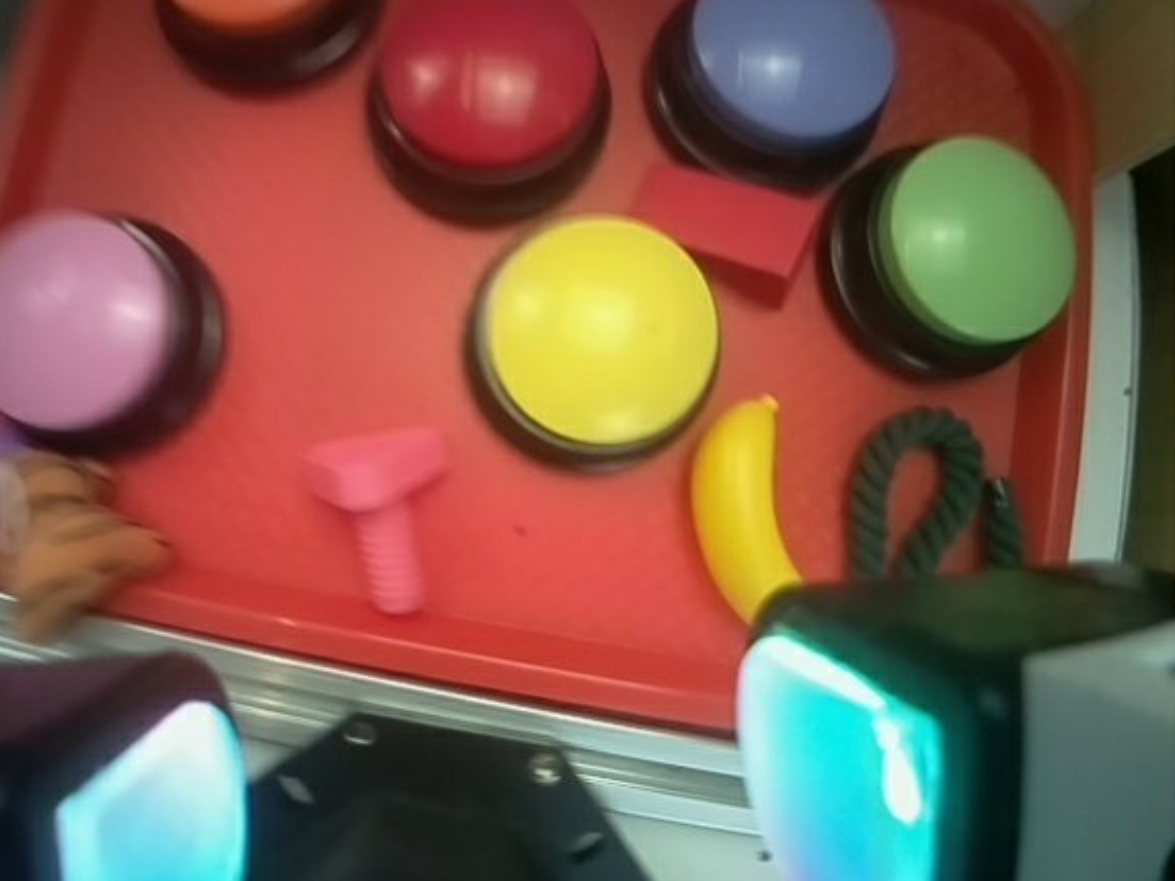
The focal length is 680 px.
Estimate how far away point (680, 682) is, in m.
0.229
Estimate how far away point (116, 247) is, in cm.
20.6
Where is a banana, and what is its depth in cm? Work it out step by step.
Position in the image: (740, 539)
Opposite edges: (695, 518), (772, 508)
Apparent size = sqrt((772 - 695)^2 + (518 - 508)^2) = 78 px
True size ≈ 2.6 cm
Depth = focal length * true size / apparent size = 680 * 2.6 / 78 = 22.7 cm
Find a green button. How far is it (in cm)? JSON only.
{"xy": [976, 241], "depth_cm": 21.1}
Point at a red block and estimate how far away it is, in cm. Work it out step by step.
Position in the image: (759, 226)
Opposite edges: (645, 177), (805, 253)
Apparent size = sqrt((805 - 645)^2 + (253 - 177)^2) = 177 px
True size ≈ 6.2 cm
Depth = focal length * true size / apparent size = 680 * 6.2 / 177 = 23.8 cm
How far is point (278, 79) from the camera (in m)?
0.239
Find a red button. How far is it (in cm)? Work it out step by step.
Position in the image: (487, 72)
Opposite edges: (381, 72), (598, 72)
Apparent size = 598 - 381 = 217 px
True size ≈ 7.1 cm
Depth = focal length * true size / apparent size = 680 * 7.1 / 217 = 22.2 cm
